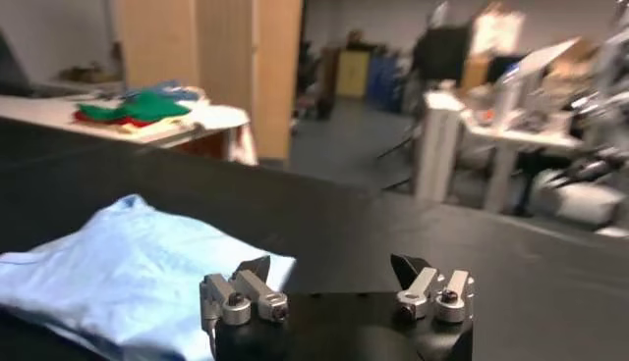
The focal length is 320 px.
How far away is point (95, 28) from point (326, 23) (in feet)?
12.269

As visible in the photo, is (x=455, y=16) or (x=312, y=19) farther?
(x=312, y=19)

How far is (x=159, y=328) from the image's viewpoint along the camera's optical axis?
28.7cm

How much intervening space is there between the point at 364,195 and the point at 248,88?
6.314 ft

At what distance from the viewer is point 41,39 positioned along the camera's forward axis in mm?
3520

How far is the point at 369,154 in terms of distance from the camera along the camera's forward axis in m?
3.675

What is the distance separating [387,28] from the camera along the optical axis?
5.706 meters

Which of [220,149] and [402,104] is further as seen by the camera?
[402,104]

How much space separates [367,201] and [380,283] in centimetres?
22.7

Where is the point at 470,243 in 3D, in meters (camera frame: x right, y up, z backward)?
(0.236, -0.089, -0.495)

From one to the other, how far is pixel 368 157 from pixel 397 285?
3.228 metres

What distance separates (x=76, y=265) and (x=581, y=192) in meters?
2.912

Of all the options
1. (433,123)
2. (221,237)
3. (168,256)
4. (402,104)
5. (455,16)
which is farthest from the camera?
(402,104)

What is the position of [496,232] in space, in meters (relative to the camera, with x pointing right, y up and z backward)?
(0.298, -0.079, -0.533)

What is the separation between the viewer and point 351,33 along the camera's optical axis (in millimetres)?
5960

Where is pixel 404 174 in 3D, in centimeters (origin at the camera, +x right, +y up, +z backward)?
(86.0, 11.2, -317.8)

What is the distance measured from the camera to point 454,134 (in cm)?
122.9

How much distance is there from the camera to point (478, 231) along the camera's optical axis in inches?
20.94

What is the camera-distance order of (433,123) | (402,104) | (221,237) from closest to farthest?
(221,237) → (433,123) → (402,104)

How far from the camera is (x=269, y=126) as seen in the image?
2.738 metres

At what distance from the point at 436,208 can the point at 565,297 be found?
23.9cm

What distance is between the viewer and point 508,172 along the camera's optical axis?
1.381 meters

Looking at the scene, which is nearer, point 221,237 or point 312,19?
point 221,237
